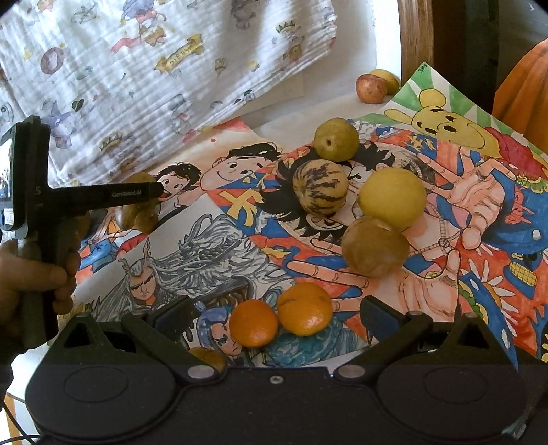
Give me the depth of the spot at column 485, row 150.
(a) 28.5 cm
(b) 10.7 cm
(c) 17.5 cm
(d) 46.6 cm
a
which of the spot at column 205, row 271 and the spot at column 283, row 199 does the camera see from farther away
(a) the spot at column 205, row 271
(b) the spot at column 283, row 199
b
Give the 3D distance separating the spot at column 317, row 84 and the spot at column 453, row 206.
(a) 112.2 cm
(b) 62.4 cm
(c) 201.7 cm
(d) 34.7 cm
d
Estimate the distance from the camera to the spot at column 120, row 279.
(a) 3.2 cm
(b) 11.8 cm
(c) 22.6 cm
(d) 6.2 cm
c
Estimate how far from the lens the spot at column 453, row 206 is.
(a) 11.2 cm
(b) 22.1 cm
b
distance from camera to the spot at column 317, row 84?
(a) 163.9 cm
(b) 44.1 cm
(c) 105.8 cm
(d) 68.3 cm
b
